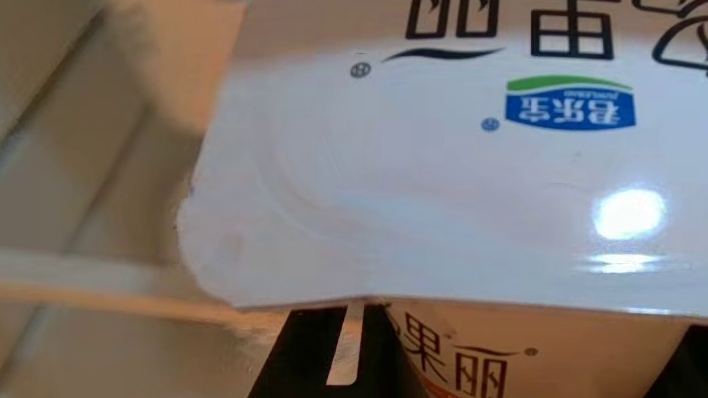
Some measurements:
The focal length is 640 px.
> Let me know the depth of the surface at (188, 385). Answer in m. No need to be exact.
Maybe 0.27 meters.
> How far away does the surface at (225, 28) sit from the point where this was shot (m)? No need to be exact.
0.14 meters from the camera.
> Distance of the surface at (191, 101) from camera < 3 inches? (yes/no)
No.
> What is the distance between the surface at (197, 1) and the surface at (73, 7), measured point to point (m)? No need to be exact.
Looks like 0.06 meters.
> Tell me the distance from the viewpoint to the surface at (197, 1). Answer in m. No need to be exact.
Roughly 0.13 meters.
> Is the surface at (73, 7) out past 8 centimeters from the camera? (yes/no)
Yes.
